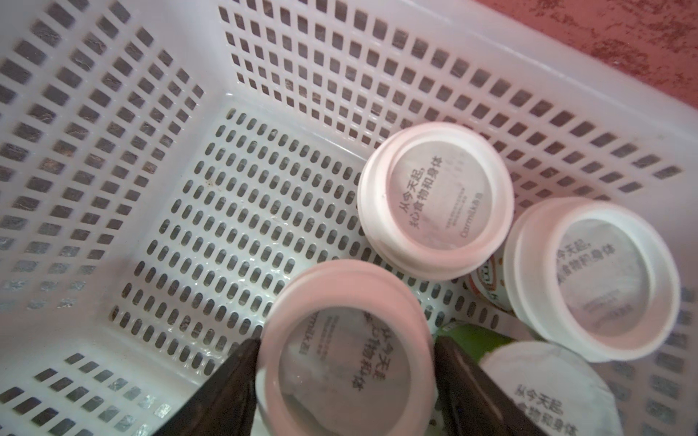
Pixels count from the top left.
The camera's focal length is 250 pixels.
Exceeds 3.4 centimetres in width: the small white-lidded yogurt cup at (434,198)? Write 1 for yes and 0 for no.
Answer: 1
